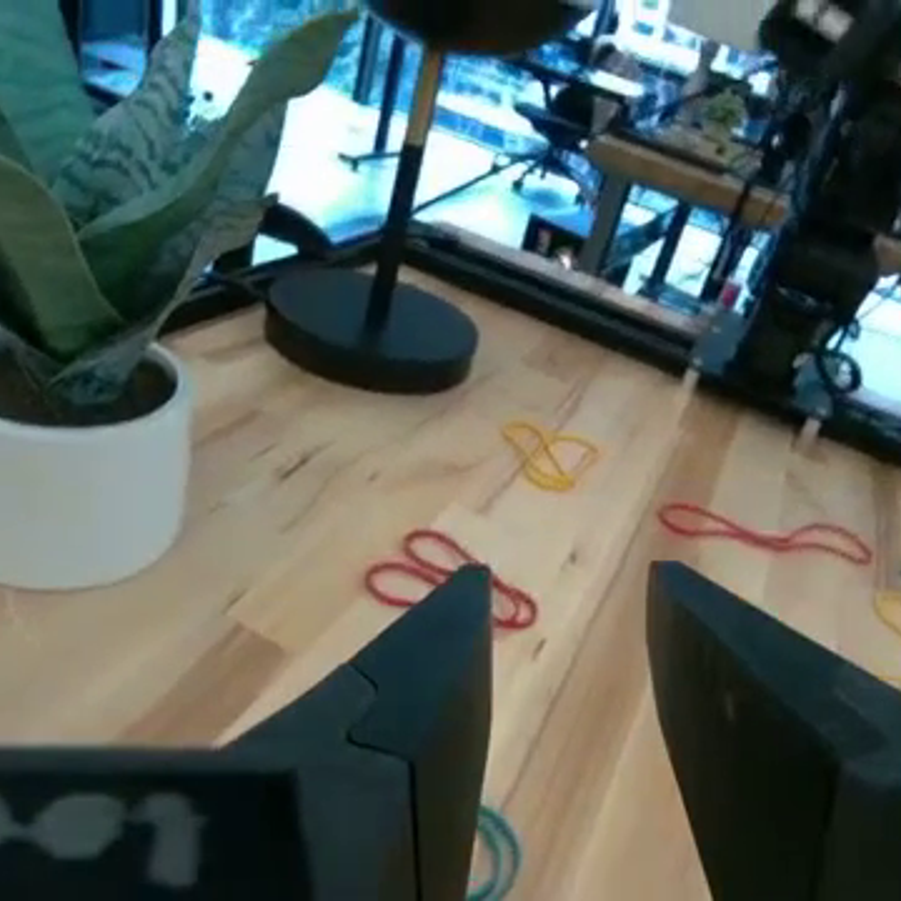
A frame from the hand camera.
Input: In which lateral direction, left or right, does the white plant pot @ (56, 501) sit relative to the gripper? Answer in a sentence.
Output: Compared with the jaws, the white plant pot @ (56, 501) is off to the left.
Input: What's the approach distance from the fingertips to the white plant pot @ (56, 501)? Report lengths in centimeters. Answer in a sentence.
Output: The along-axis distance from the fingertips to the white plant pot @ (56, 501) works out to 18.1 centimeters.
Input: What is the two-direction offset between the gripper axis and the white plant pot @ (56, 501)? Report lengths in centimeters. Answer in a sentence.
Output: Move the gripper 17.8 centimeters to the left and 6.3 centimeters down.
